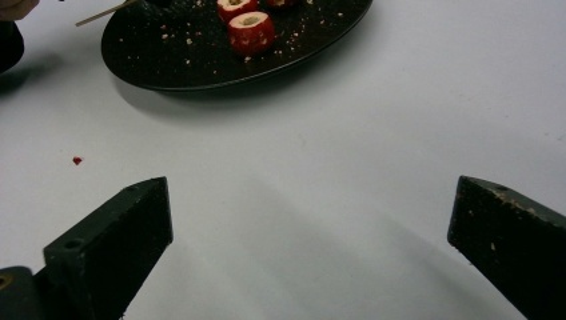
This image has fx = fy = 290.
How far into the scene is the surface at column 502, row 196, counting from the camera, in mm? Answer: approximately 70 mm
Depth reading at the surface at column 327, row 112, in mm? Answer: approximately 163 mm
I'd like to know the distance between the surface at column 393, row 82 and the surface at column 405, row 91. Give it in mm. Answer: approximately 10 mm
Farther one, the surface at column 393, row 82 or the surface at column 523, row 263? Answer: the surface at column 393, row 82
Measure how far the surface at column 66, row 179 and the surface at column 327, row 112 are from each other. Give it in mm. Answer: approximately 157 mm
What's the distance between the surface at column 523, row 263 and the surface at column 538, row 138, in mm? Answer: approximately 97 mm
